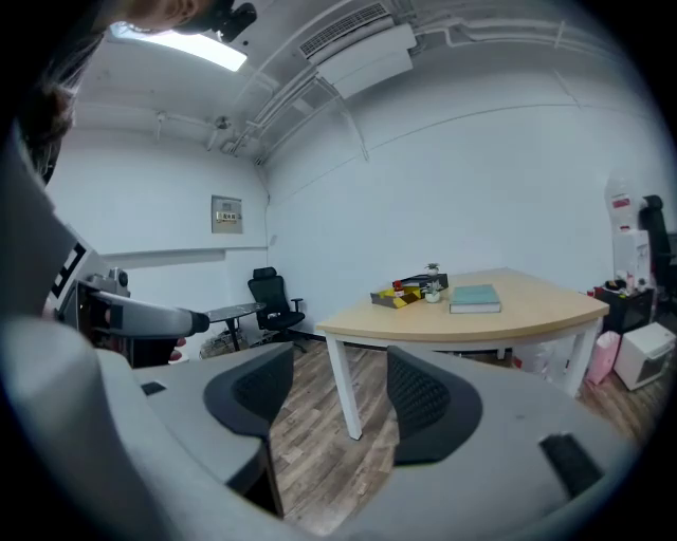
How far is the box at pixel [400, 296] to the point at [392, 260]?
0.85 metres

